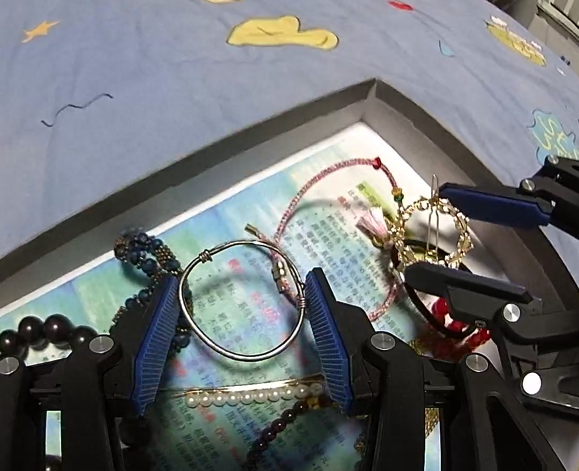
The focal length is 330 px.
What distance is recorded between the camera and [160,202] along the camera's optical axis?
0.462 feet

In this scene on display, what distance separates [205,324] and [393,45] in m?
0.302

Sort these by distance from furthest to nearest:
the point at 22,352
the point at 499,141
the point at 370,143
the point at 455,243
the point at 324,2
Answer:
the point at 324,2 → the point at 499,141 → the point at 370,143 → the point at 455,243 → the point at 22,352

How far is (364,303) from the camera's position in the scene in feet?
0.490

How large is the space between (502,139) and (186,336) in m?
0.275

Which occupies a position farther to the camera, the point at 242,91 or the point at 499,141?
the point at 499,141

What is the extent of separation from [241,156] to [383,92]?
0.096 metres

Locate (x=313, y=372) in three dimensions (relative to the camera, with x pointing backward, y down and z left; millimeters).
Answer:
(-133, 59, -12)

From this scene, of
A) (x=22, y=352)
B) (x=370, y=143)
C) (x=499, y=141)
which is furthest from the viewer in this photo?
(x=499, y=141)

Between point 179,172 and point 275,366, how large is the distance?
93 millimetres

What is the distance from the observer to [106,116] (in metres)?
0.180

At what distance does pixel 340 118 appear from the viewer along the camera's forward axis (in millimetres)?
184

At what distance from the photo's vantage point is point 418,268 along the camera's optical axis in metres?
0.126

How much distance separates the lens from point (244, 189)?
0.166 m

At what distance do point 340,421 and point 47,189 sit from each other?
0.191m

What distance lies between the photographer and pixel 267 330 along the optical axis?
0.138 meters

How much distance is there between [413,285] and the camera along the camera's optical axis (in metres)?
0.133

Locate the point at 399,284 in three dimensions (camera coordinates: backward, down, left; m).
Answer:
(-0.156, 0.025, -0.055)

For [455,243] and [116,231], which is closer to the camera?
[116,231]

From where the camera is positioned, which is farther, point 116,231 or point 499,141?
point 499,141

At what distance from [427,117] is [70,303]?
0.682 feet

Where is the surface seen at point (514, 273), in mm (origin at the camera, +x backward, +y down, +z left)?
(-161, 26, -133)

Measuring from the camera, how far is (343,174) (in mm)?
180
